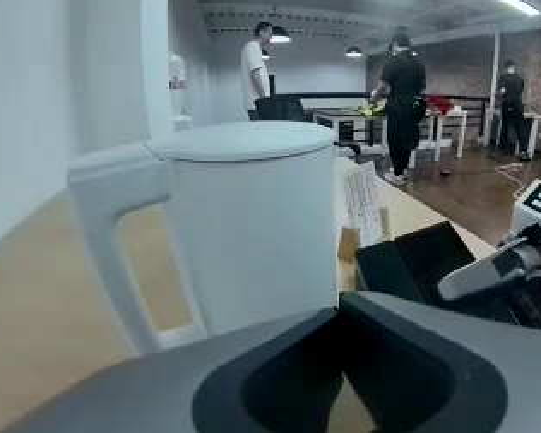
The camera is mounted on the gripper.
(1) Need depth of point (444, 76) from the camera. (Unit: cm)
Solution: about 426 cm
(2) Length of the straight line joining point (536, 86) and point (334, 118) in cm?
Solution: about 406 cm
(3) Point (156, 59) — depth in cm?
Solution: about 112 cm
